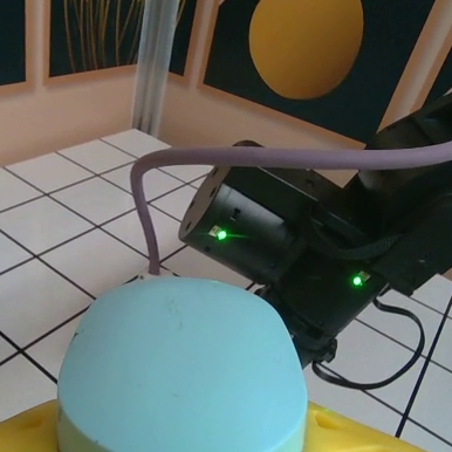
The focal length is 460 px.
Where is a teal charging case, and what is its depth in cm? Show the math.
Position in the image: (183, 392)
Edge pixels: (60, 408), (306, 408)
Size in pixels = 306 - 60 = 246 px
Real size ~ 3.6 cm
Distance = focal length * real size / size in pixels = 460 * 3.6 / 246 = 6.7 cm
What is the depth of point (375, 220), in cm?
25.1
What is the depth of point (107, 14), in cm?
72.9
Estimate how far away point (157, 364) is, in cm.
7.1
